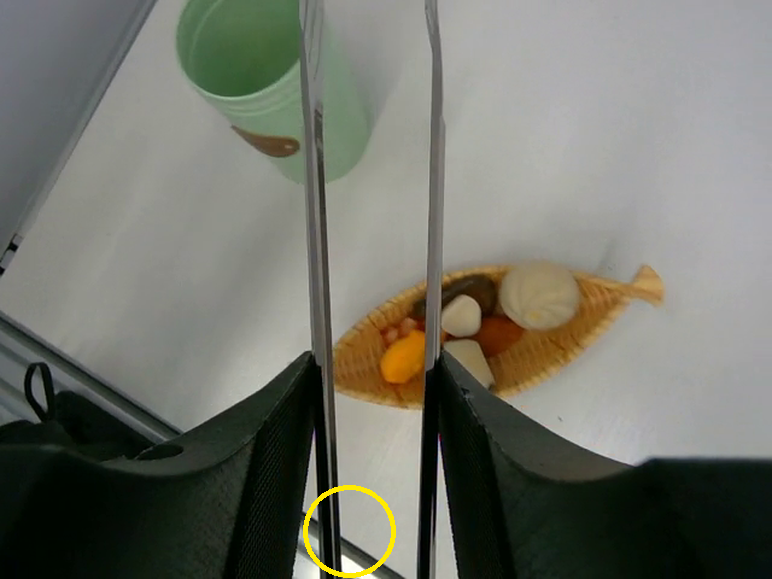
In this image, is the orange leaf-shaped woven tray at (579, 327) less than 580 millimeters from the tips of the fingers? yes
